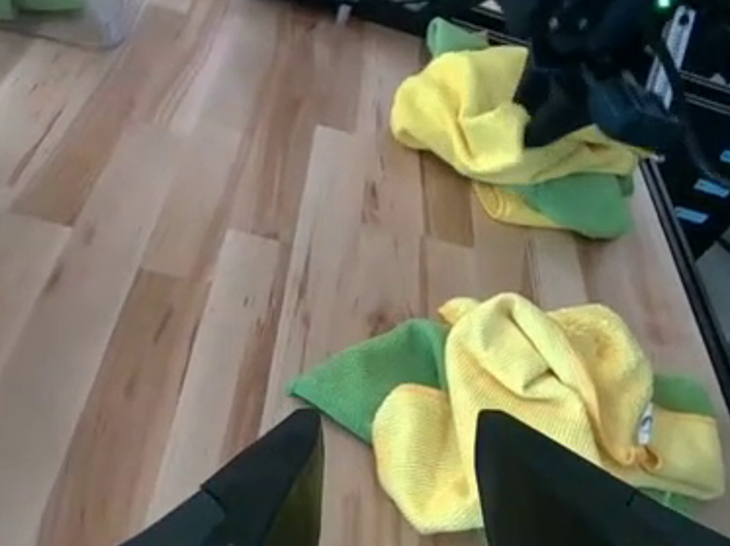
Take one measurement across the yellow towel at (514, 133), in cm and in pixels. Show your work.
True size ≈ 10.6 cm
Opposite edges: (507, 48), (519, 182)
Size in the image = √((519 − 507)² + (182 − 48)²) = 135 px
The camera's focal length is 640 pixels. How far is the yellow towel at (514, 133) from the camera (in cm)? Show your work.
Distance = focal length × true size ÷ size in the image = 640 × 10.6 ÷ 135 = 50.3 cm
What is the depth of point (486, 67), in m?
0.492
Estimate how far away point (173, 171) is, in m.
0.437
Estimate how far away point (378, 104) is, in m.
0.561
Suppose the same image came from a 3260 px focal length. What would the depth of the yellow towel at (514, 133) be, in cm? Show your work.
Distance = focal length × true size ÷ size in the image = 3260 × 10.6 ÷ 135 = 256.0 cm
